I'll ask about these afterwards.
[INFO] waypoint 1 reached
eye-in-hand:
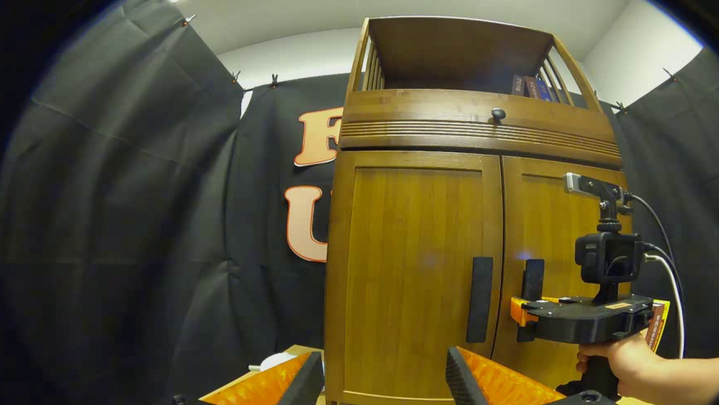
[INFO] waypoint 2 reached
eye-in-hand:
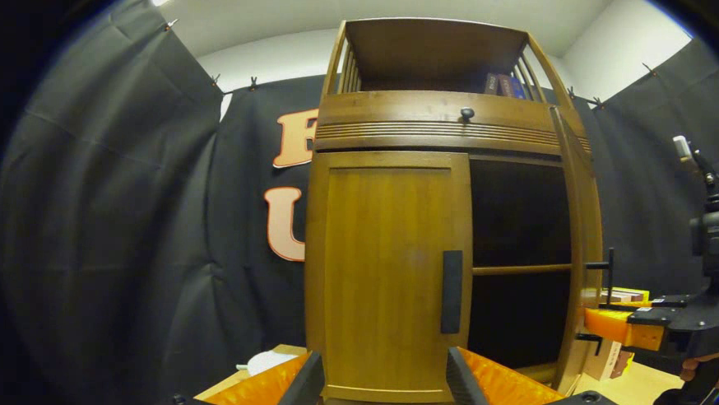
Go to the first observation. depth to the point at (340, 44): 128 centimeters
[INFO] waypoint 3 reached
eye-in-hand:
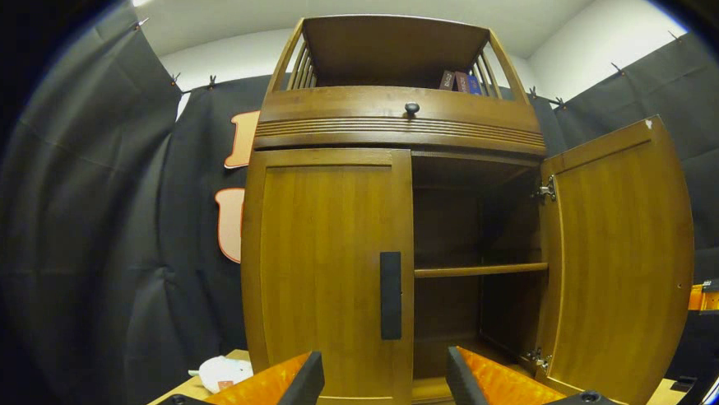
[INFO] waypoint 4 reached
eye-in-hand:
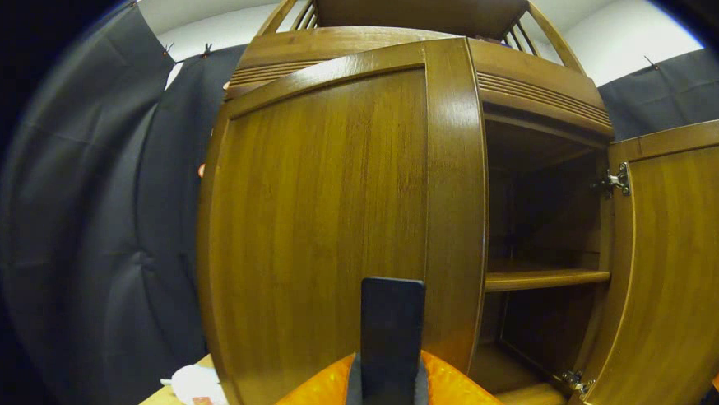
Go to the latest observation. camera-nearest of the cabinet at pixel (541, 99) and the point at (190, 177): the cabinet at pixel (541, 99)
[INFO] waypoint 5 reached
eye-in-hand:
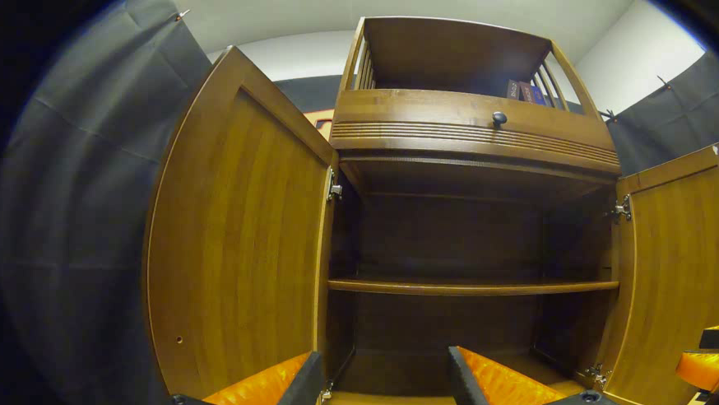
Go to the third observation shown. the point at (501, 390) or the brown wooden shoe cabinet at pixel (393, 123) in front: the point at (501, 390)
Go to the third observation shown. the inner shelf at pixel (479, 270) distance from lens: 40 centimeters
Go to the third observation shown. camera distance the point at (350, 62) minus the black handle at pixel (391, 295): 51 centimeters
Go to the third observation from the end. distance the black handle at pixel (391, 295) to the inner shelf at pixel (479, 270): 17 centimeters
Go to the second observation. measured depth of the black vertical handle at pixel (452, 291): 35 centimeters
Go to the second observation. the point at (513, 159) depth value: 43 centimeters
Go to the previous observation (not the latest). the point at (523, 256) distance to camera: 52 centimeters
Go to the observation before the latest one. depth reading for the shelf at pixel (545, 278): 25 centimeters
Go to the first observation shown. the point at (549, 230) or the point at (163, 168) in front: the point at (549, 230)
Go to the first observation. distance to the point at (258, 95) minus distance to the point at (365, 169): 76 centimeters
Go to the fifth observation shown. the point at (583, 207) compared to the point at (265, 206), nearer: the point at (265, 206)
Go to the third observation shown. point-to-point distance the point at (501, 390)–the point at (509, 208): 59 centimeters
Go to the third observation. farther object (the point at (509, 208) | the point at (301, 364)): the point at (509, 208)
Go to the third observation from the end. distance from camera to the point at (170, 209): 86 centimeters
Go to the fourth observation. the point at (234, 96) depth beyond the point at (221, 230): 5 centimeters
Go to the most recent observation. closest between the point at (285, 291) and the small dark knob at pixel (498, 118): the point at (285, 291)
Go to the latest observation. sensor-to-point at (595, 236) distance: 40 centimeters
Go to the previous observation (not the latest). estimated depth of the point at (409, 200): 16 centimeters
